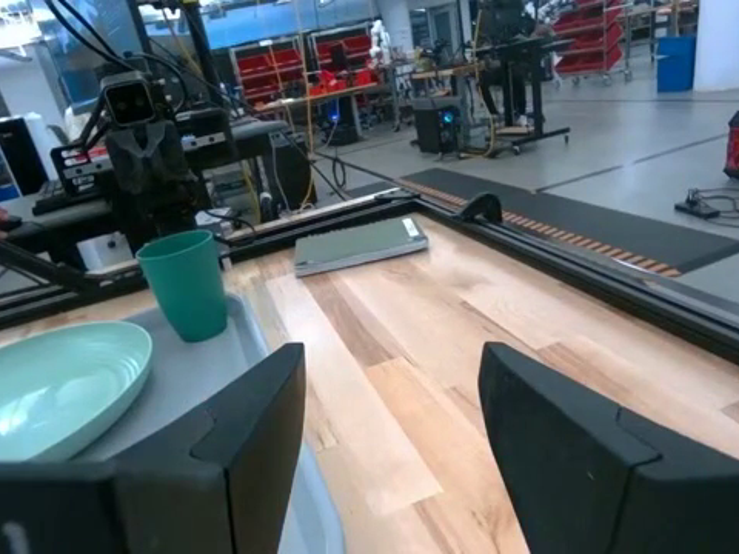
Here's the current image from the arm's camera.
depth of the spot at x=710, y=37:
453.2 cm
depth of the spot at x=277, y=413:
7.9 cm
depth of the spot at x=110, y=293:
70.6 cm
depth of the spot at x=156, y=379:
46.7 cm
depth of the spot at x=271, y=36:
452.0 cm
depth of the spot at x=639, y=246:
253.9 cm
